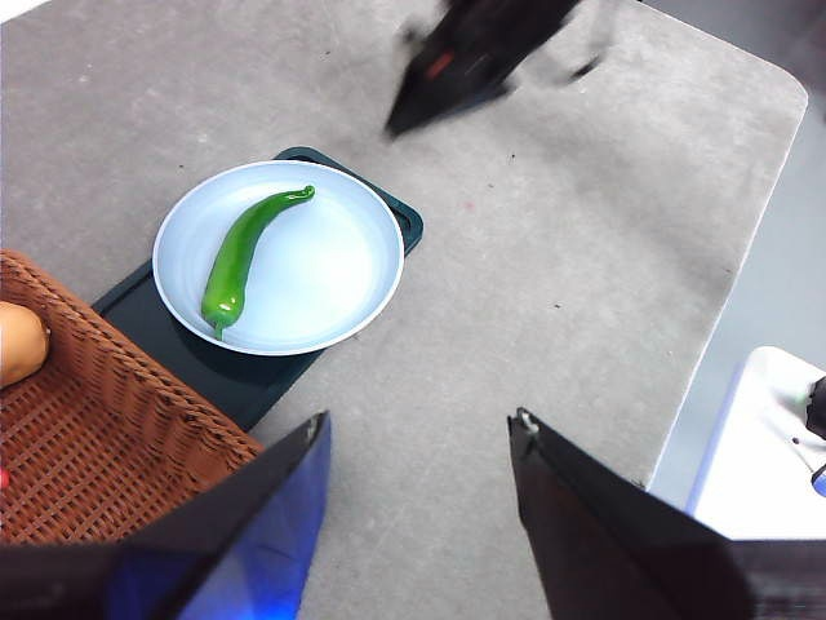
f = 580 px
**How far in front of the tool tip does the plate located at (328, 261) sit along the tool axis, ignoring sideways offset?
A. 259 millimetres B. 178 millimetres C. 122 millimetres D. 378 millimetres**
D

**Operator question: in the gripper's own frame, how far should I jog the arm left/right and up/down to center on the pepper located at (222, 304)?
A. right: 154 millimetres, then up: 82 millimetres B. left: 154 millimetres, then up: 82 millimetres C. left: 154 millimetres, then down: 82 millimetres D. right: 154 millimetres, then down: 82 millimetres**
C

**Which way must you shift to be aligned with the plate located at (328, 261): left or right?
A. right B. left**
B

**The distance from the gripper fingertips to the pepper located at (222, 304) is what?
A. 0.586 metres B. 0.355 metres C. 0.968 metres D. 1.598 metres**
B

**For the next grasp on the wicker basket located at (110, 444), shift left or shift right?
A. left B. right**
A

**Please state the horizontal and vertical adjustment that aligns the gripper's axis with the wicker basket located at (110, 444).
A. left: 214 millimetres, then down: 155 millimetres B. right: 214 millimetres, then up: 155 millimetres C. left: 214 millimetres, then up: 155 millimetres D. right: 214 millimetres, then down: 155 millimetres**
A

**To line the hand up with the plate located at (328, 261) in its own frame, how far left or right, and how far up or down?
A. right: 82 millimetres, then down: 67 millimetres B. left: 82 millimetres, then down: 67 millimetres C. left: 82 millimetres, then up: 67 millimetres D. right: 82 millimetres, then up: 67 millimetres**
B

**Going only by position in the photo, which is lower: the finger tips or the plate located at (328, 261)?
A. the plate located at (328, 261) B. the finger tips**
B

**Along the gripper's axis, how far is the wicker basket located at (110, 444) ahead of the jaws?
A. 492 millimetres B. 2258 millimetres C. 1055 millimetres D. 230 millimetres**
D

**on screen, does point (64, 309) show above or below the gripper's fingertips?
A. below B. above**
B

